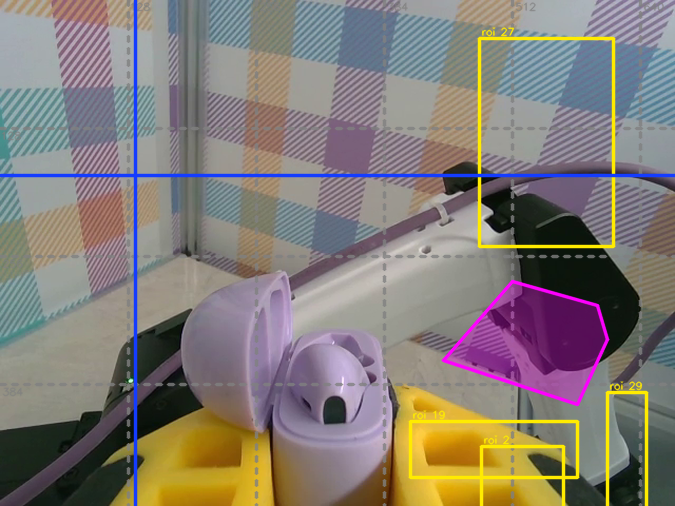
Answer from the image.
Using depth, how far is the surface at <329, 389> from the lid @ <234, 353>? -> Looks like 1.6cm.
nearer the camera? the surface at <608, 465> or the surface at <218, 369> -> Going with the surface at <218, 369>.
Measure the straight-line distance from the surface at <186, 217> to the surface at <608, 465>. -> Around 84.3cm.
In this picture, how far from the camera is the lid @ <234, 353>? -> It's about 6.5cm away.
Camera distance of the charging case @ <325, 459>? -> Maybe 6.0cm.
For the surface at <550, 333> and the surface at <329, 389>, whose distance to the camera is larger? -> The surface at <550, 333> is farther.
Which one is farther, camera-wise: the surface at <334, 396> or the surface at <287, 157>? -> The surface at <287, 157>, I'd say.
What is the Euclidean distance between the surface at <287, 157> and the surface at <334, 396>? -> 77.5cm or so.
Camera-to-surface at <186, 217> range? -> Roughly 92.3cm from the viewpoint.
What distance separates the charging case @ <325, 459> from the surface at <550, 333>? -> Around 21.0cm.
